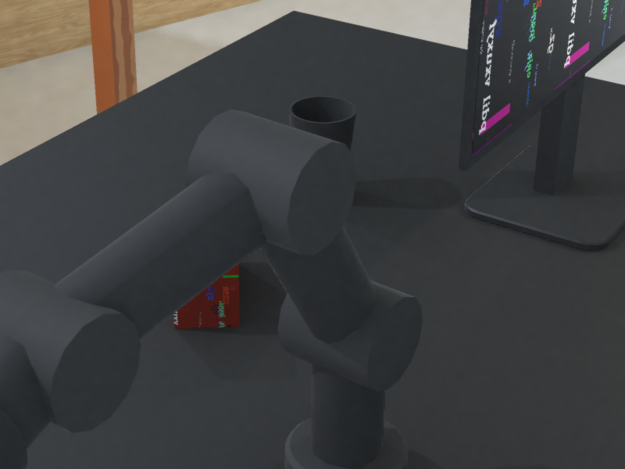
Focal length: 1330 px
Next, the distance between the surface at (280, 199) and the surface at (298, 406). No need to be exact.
About 39 centimetres

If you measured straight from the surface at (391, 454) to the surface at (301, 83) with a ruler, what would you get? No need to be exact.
About 84 centimetres

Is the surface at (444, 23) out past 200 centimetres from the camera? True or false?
True

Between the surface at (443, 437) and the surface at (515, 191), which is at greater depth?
The surface at (515, 191)

